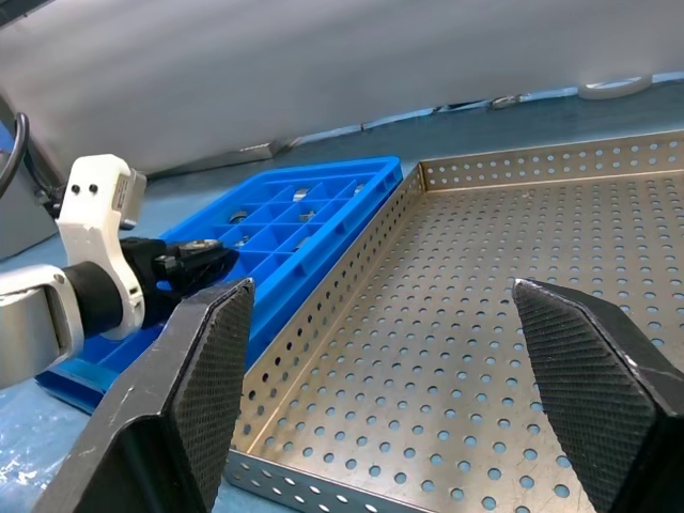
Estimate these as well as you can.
The distance between the lens and point <609, 68> is 64.1 cm.
The image puts point <77, 88> at a depth of 100.0 cm.
In camera coordinates, point <596, 142> has a depth of 42.0 cm.
The depth of point <569, 216> is 38.9 cm.
In this image, the depth of point <306, 148> is roughly 91.2 cm.
